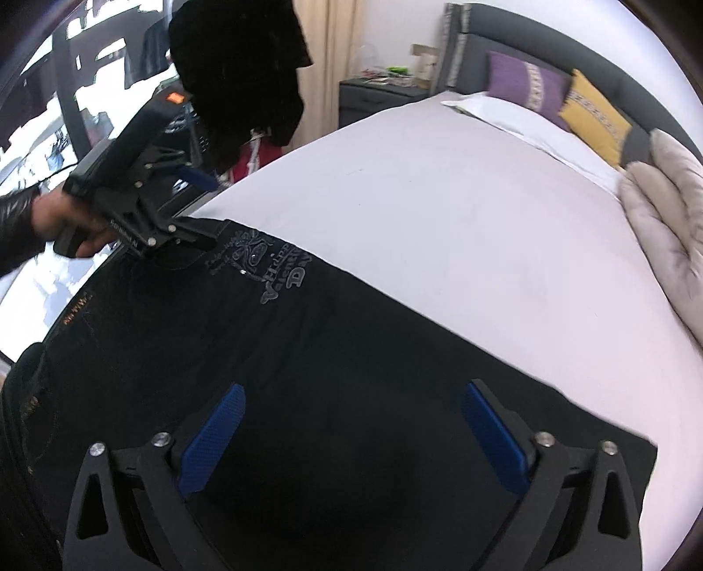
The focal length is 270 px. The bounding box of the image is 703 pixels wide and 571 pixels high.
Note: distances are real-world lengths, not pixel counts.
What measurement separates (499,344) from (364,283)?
16.5 centimetres

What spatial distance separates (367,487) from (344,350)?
12.8cm

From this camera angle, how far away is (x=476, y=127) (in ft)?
2.59

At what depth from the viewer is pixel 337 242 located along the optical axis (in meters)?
0.34

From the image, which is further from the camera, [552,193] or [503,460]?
[552,193]

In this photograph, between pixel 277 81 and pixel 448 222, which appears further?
pixel 277 81

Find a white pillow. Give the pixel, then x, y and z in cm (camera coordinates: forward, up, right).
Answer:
(496, 111), at (86.9, 86.8, 66.3)

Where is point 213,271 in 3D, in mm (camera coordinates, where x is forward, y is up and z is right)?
(298, 40, -163)

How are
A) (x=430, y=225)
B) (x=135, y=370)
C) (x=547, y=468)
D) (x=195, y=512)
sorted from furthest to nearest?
1. (x=430, y=225)
2. (x=135, y=370)
3. (x=195, y=512)
4. (x=547, y=468)

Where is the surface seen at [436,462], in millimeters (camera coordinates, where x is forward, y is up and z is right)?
(196, -135, 74)

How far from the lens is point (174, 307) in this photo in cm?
26.8

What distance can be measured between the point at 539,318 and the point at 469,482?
0.22 m

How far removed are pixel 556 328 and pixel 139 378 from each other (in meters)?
0.50

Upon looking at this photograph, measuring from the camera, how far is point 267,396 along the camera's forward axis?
0.22 metres

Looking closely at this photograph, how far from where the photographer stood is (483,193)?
17.99 inches

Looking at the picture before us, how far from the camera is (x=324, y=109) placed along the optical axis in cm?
140.6

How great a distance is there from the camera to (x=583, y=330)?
0.916 feet

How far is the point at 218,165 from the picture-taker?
41.85 inches
